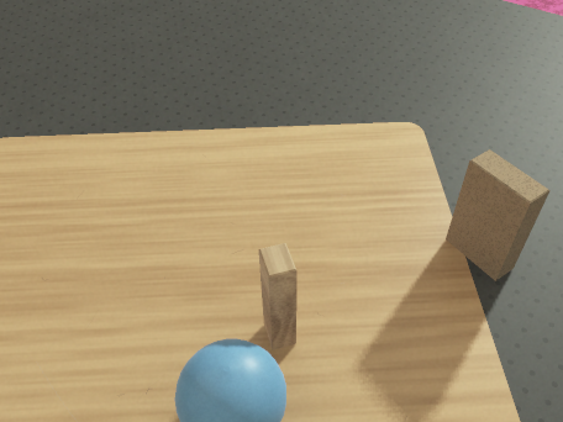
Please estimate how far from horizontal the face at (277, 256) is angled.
around 0°
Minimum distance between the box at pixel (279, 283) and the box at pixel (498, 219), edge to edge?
around 127 millimeters
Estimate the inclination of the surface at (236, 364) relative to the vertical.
around 80°
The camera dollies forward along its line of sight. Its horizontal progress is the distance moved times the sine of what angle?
around 43°
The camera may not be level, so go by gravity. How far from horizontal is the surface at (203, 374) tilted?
around 24°
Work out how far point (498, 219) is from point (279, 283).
around 145 millimeters
